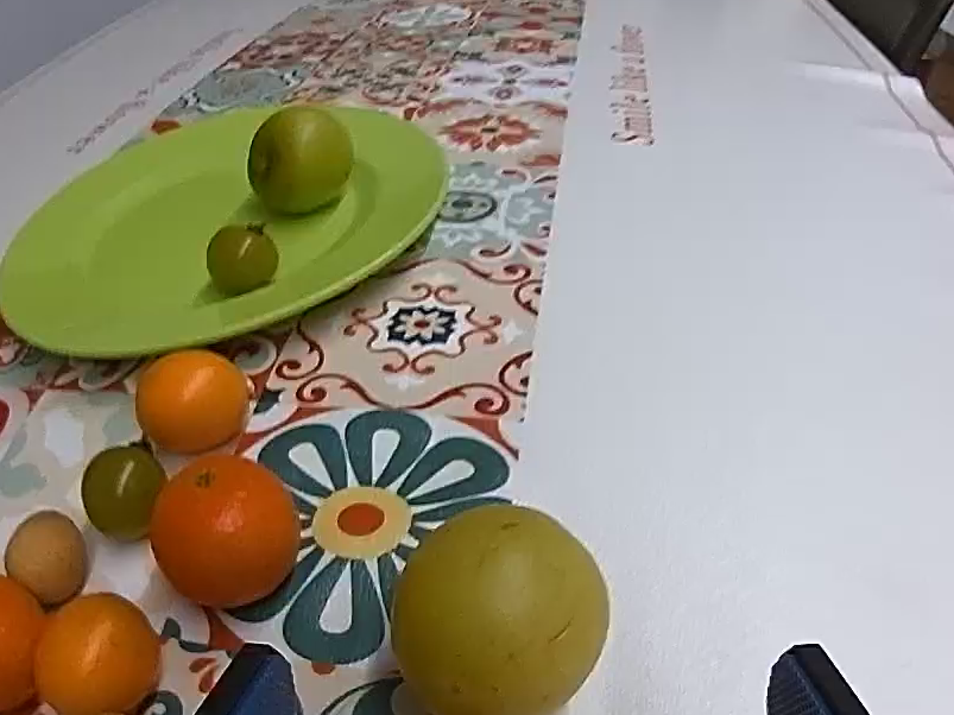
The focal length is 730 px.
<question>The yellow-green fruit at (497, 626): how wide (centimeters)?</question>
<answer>Roughly 4.7 centimeters</answer>
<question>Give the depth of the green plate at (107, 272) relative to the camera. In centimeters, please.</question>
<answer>Roughly 29.3 centimeters</answer>
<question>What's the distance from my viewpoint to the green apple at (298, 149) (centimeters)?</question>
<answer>Roughly 28.8 centimeters</answer>
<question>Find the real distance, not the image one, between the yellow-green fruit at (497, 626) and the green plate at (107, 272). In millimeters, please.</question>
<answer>Roughly 270 millimeters</answer>
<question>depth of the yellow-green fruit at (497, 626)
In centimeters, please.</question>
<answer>Roughly 14.2 centimeters</answer>
